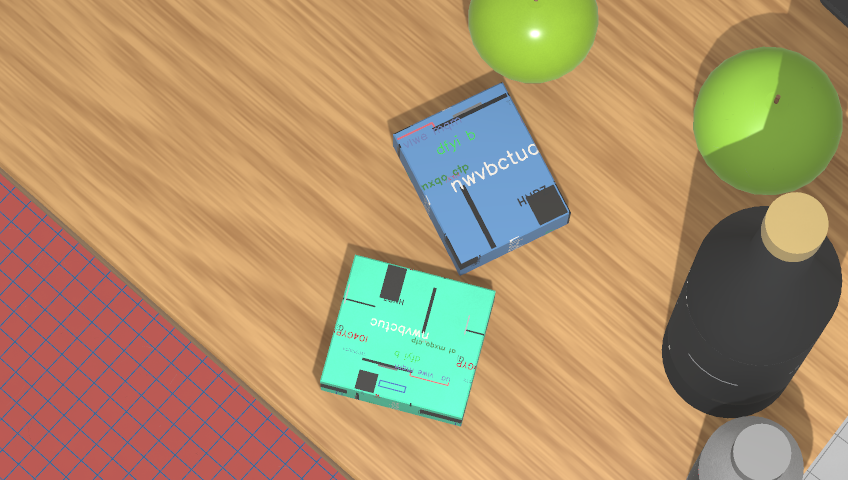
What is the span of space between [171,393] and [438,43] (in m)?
0.928

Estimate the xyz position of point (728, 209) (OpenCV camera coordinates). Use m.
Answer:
(0.175, -0.018, 1.753)

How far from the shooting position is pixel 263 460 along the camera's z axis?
2627 mm

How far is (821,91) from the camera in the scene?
5.570 ft

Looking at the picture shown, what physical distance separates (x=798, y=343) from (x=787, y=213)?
0.398 ft

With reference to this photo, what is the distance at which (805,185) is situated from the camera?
1756mm

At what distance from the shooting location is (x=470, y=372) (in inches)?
66.91

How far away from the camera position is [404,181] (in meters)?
1.755

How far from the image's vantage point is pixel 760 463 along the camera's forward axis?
1571mm

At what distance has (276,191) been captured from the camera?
68.99 inches

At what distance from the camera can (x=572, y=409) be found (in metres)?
1.724

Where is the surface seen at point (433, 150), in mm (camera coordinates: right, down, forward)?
(5, -51, 1731)

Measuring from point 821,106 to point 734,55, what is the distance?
6.2cm

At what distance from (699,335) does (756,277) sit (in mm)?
92

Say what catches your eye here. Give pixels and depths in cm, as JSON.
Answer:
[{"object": "box", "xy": [481, 178], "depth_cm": 172.8}]
